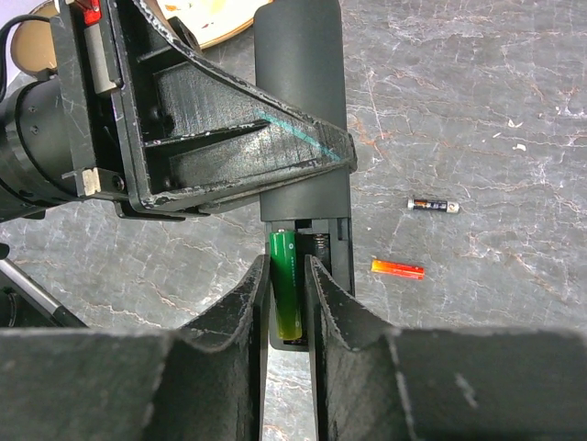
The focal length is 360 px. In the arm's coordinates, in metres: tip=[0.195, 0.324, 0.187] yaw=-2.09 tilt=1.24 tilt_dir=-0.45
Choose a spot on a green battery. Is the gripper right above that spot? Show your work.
Green battery: pixel (282, 241)
Going straight down, the gripper lands at: (286, 265)
Error right in the picture ~ 0.000 m
Error up in the picture ~ 0.007 m
Picture right, in the arm's axes = (cos(yaw), sin(yaw)) = (cos(-2.09), sin(-2.09)) = (-0.496, -0.868)
Picture up, in the arm's axes = (-sin(yaw), cos(yaw)) = (0.868, -0.496)
Move = error right * picture right + error up * picture up = 0.000 * (-0.496, -0.868) + 0.007 * (0.868, -0.496) = (0.006, -0.003) m
Goal = tip + move = (0.195, 0.324) + (0.006, -0.003) = (0.201, 0.321) m
Length of the move = sqrt(0.006**2 + (-0.003)**2) = 0.007 m
Lined up (within 0.02 m)? 0.007 < 0.02, so yes
